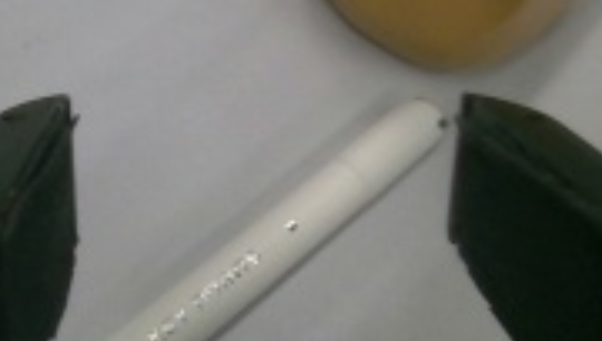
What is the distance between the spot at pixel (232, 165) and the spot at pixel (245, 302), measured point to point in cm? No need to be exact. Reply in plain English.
Measured point to point, the spot at pixel (232, 165) and the spot at pixel (245, 302) are 3 cm apart.

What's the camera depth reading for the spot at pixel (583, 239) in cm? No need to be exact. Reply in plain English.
The spot at pixel (583, 239) sits 8 cm from the camera.

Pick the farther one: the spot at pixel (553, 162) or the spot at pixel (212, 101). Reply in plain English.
Depth comparison of the spot at pixel (553, 162) and the spot at pixel (212, 101): the farther is the spot at pixel (212, 101).

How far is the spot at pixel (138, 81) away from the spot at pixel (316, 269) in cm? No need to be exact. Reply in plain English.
The straight-line distance between the spot at pixel (138, 81) and the spot at pixel (316, 269) is 6 cm.

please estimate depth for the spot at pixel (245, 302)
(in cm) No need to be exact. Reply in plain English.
The depth of the spot at pixel (245, 302) is 16 cm.

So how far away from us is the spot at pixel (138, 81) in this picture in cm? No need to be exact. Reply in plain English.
In camera coordinates, the spot at pixel (138, 81) has a depth of 18 cm.

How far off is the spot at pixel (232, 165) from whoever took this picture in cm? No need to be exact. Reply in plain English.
From where the picture was taken, the spot at pixel (232, 165) is about 17 cm away.

